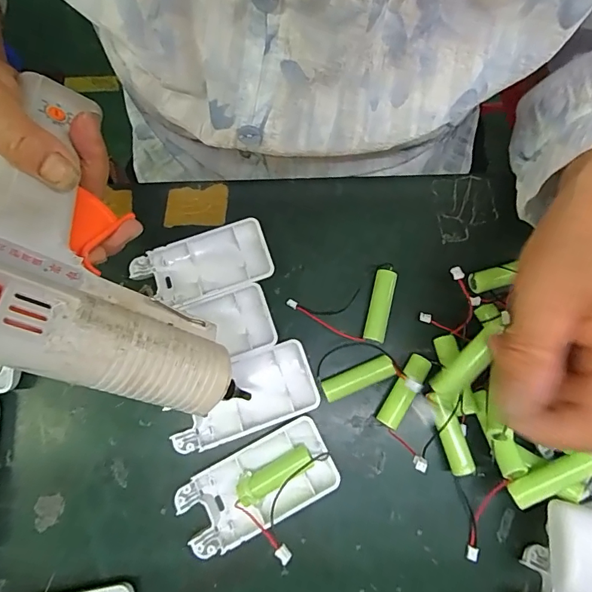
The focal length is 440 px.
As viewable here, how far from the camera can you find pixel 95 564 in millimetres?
283

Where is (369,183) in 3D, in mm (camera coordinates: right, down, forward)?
(56, -89, 326)

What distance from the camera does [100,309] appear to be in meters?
0.204

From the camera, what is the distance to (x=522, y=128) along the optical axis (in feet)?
0.979

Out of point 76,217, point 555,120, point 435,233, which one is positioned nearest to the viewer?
point 76,217

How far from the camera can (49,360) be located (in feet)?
0.622

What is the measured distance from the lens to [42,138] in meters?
0.201

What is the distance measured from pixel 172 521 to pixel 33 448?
0.336 ft

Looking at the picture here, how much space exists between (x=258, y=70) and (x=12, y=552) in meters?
0.317

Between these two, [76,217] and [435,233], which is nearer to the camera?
[76,217]

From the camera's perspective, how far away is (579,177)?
0.215m

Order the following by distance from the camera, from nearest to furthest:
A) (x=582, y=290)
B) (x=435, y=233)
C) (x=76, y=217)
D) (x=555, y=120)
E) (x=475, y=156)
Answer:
(x=582, y=290)
(x=76, y=217)
(x=555, y=120)
(x=435, y=233)
(x=475, y=156)

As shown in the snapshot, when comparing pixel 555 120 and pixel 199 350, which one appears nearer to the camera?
pixel 199 350

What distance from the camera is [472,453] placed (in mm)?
285

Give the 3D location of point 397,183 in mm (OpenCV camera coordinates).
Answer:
(78, -89, 327)

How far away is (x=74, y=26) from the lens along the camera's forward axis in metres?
1.127

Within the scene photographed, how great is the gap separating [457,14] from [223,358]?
216 millimetres

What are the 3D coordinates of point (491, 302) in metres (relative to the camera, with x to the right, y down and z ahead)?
(0.133, 0.001, 0.300)

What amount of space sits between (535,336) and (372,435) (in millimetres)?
133

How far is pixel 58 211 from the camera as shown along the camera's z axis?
21.7 cm

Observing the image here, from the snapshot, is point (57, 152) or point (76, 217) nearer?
point (57, 152)

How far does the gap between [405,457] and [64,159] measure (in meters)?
0.265
